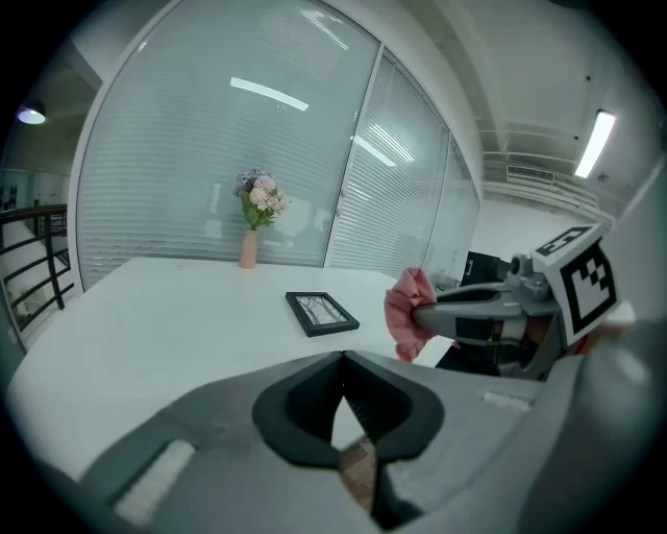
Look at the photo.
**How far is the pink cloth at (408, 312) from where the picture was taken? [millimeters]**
151

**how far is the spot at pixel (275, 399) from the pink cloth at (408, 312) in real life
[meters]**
0.142

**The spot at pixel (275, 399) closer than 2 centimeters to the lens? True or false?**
false

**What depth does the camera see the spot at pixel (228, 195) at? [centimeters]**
45.4

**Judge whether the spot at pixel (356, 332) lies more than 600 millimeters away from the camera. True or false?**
false

